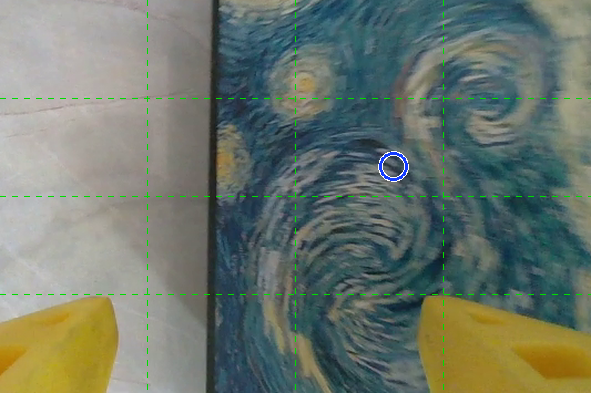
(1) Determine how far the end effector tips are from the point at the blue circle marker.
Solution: The straight-line distance between the gripper tips and the point at the blue circle marker is 5 cm.
